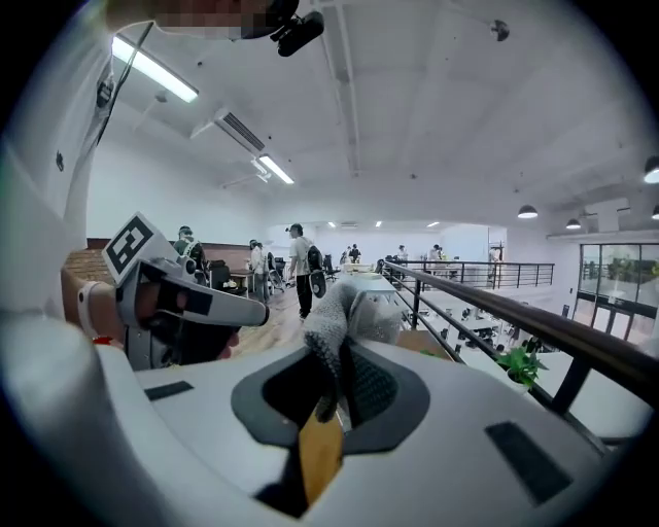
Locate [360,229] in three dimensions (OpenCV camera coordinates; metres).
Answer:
(0.909, -1.088, 4.927)

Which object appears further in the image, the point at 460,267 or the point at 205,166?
the point at 460,267

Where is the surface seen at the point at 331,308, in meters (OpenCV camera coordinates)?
(-0.001, 0.032, 0.109)

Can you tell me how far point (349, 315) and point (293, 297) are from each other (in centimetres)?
421.5

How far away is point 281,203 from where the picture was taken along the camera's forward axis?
4450mm

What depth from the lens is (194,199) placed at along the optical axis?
2.520 metres

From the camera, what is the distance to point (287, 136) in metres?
2.462

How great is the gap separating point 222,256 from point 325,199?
9.973ft

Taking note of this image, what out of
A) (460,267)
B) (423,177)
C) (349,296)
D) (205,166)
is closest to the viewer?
(349,296)

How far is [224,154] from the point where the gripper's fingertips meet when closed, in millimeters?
3289

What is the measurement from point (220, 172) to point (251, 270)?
251.5cm

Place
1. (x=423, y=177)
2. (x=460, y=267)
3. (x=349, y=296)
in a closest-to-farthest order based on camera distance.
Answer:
(x=349, y=296)
(x=423, y=177)
(x=460, y=267)

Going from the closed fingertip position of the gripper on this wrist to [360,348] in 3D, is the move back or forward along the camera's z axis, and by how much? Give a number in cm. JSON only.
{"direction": "back", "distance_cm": 2.2}

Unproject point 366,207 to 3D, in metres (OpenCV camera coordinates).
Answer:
(0.878, -1.460, 3.944)

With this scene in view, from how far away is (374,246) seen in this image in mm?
4950

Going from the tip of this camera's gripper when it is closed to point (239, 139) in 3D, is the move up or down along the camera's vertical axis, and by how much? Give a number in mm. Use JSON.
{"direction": "up", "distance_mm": 1827}

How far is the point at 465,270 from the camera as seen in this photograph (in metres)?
3.996

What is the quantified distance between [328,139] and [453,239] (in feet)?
15.047

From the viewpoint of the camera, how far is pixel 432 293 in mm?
3970

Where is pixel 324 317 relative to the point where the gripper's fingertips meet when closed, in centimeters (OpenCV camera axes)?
(0.2, -1.6, -0.5)

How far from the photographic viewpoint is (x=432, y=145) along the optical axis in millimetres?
2452

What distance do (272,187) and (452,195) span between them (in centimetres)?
503.6

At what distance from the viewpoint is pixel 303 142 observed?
8.772 feet

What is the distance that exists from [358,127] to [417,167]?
194.0cm

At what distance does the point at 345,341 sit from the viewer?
0.313 ft

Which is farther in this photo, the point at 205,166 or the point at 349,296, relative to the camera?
the point at 205,166

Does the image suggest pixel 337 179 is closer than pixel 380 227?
Yes
